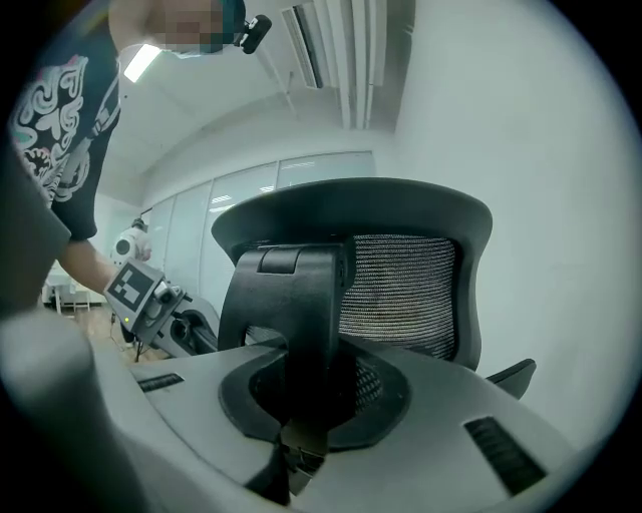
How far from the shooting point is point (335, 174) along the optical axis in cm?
145.6

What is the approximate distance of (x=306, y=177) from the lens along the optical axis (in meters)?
1.512

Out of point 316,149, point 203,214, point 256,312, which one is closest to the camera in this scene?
point 256,312

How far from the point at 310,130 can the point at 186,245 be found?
2298 mm

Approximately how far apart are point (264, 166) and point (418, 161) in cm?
163.3

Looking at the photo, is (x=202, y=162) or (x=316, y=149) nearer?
(x=316, y=149)

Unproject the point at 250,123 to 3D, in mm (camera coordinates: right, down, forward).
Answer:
(-1070, -1987, 1738)

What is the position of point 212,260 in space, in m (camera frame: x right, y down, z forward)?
(-1.338, 0.062, 1.630)

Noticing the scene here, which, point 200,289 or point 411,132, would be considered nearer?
point 411,132

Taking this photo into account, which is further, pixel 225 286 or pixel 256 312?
pixel 225 286

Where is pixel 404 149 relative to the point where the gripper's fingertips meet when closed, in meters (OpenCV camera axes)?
(0.792, -1.045, 1.045)

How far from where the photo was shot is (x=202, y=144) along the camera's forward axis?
75.67 inches

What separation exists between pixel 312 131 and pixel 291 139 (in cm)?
27.6

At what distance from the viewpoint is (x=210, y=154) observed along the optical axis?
1.843 meters

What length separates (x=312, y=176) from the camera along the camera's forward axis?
4.921ft

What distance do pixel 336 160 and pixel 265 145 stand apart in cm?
99.2

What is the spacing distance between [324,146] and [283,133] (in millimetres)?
634

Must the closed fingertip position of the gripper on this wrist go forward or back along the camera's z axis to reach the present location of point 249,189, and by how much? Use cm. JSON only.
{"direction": "forward", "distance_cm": 152.6}

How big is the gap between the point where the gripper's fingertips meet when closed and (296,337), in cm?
3.4

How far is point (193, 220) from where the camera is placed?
1775 millimetres

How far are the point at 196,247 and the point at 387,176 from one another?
247.1 cm

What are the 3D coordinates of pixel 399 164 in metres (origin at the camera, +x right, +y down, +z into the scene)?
(0.810, -0.933, 1.328)

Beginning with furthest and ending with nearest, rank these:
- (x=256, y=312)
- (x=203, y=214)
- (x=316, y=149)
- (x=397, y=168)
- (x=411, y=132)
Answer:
1. (x=203, y=214)
2. (x=316, y=149)
3. (x=397, y=168)
4. (x=411, y=132)
5. (x=256, y=312)

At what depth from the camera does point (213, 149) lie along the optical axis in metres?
1.841

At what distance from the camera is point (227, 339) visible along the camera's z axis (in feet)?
0.273

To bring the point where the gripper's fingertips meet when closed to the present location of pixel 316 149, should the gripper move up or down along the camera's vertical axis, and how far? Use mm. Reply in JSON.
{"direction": "up", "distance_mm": 1248}

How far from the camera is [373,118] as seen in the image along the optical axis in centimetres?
141.4
